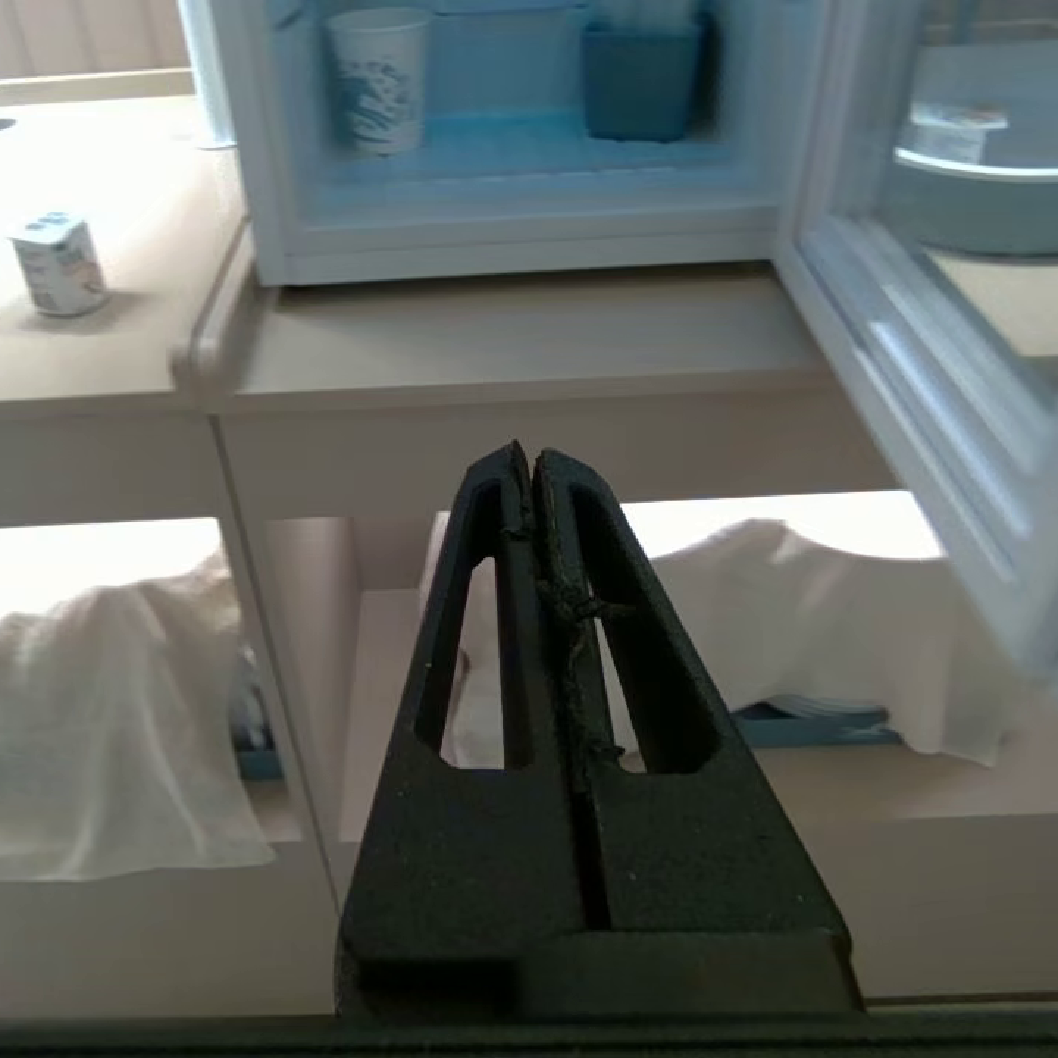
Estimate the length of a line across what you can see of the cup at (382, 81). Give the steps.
Real size ≈ 6.2 cm
Edge pixels: (338, 81), (423, 81)
Size in pixels = 423 - 338 = 85 px
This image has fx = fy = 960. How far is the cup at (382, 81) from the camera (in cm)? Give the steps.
Depth = focal length · real size / size in pixels = 960 · 6.2 / 85 = 70.0 cm
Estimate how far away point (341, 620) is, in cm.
96.7
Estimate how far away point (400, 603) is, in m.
1.111
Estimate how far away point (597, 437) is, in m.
0.597
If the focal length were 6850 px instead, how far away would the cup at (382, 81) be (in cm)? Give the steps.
Depth = focal length · real size / size in pixels = 6850 · 6.2 / 85 = 499.6 cm
